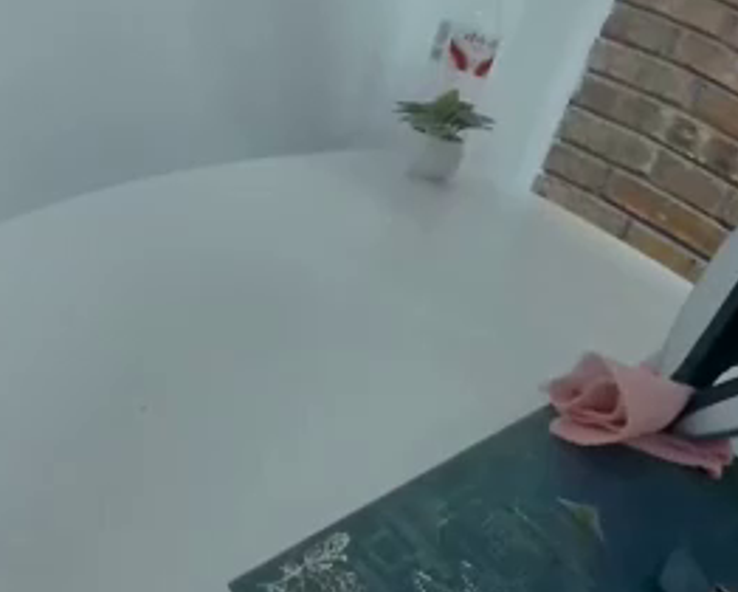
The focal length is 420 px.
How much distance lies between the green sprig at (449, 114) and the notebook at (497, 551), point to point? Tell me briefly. Roughly 41.5 cm.
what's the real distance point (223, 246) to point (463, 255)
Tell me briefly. 15.5 cm or so.
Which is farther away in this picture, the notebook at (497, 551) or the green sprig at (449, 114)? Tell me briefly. The green sprig sits farther back.
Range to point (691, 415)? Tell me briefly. I'd say 13.3 cm.
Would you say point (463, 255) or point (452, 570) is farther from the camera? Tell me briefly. It would be point (463, 255).
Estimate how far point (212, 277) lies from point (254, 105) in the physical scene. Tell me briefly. 31.7 cm
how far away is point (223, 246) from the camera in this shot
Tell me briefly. Roughly 27.0 cm from the viewpoint.
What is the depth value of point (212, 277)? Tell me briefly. Somewhere near 24.0 cm.
